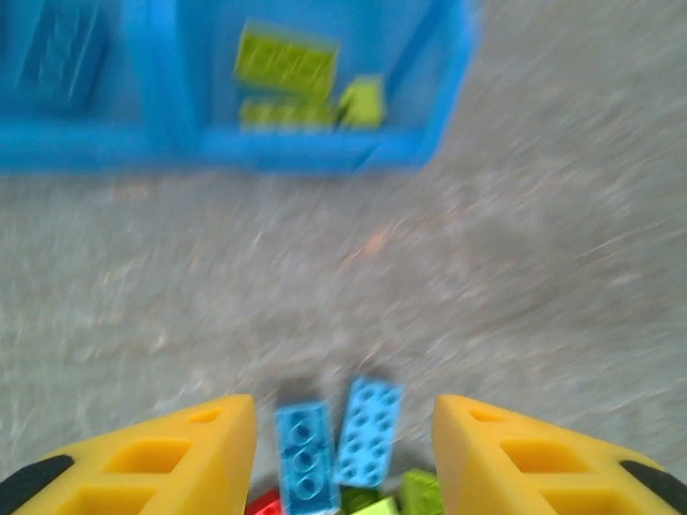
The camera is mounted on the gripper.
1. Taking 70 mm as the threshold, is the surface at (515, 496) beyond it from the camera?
No
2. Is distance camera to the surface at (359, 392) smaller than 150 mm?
No
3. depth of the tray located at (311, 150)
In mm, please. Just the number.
248
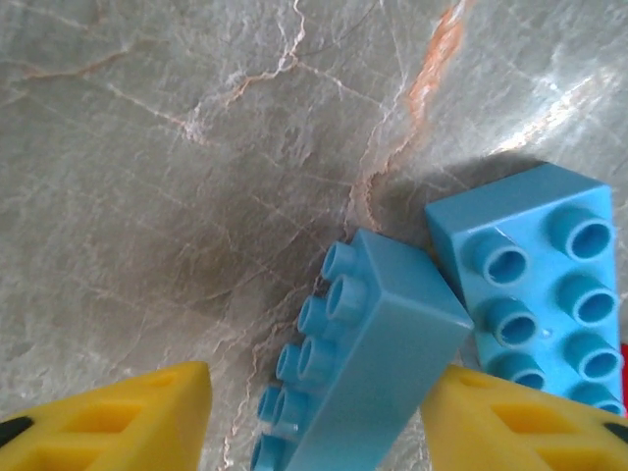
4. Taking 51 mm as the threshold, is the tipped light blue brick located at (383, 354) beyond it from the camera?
Yes
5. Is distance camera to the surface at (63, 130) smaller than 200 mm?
Yes
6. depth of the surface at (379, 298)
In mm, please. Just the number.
69
